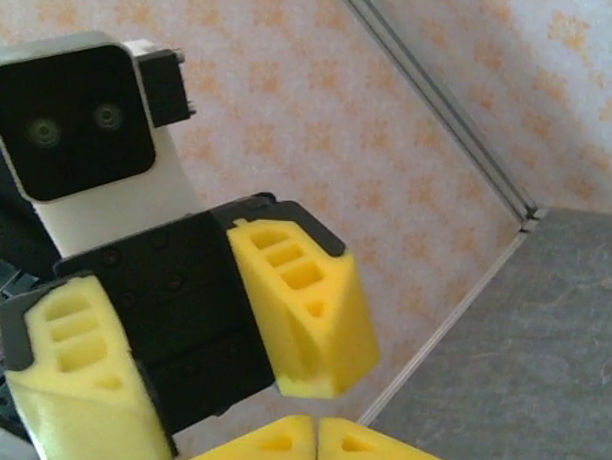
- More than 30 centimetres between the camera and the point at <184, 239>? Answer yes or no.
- No.
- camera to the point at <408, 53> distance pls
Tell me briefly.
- The depth of the point at <408, 53> is 82.9 centimetres.
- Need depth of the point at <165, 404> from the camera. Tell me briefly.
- The depth of the point at <165, 404> is 17.8 centimetres.
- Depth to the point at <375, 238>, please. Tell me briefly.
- In camera coordinates, the point at <375, 238> has a depth of 87.6 centimetres.
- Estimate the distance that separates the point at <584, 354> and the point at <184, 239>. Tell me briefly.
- The distance separating the point at <584, 354> and the point at <184, 239> is roughly 58.5 centimetres.
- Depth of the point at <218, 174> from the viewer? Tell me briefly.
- From the viewpoint of this photo, the point at <218, 174> is 78.9 centimetres away.
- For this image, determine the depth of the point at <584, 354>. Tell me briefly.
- The estimated depth of the point at <584, 354> from the camera is 61.0 centimetres.
